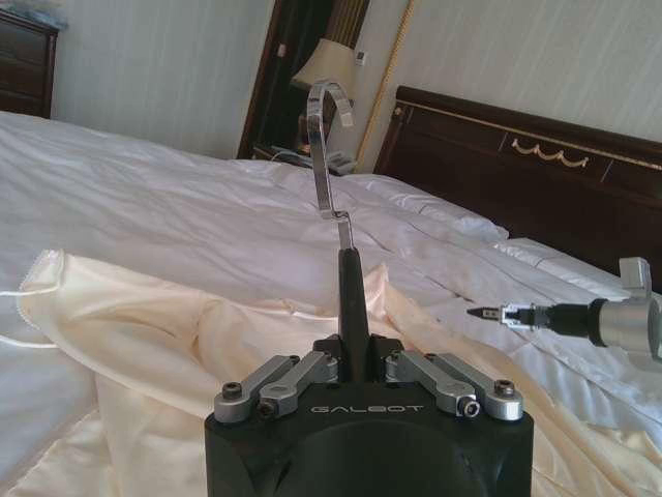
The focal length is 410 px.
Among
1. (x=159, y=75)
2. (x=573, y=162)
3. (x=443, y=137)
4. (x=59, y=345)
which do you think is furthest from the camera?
(x=159, y=75)

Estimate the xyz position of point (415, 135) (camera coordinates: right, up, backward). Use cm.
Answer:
(47.8, 69.5, -237.4)

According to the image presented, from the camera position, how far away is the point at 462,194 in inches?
84.83

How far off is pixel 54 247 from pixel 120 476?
15.80 inches

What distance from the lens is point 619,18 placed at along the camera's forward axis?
5.596ft

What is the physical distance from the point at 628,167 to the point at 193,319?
1.824m

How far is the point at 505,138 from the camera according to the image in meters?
1.991

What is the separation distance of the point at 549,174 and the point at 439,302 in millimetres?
1317

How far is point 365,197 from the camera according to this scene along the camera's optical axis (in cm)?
162.2

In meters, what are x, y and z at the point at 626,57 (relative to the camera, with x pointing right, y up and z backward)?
(1.221, 0.821, -1.685)

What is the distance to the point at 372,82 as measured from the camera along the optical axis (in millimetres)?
2678

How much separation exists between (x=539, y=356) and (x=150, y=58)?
3.418m

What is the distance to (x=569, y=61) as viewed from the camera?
6.030 ft

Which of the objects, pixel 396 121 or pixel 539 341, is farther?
pixel 396 121

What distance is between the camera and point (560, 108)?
6.112 feet

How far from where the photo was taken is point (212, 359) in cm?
43.9
